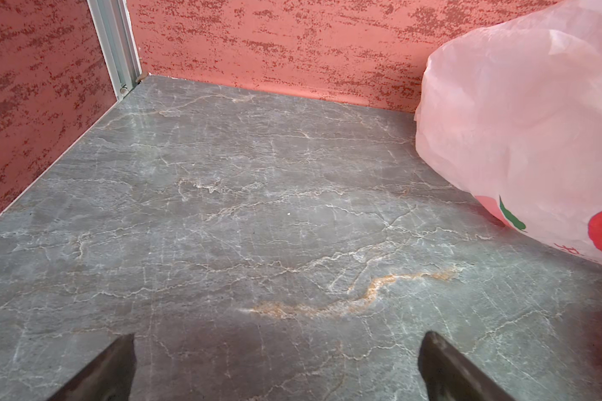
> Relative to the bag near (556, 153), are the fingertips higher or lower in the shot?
Lower.
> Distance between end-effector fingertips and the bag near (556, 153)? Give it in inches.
9.0in.
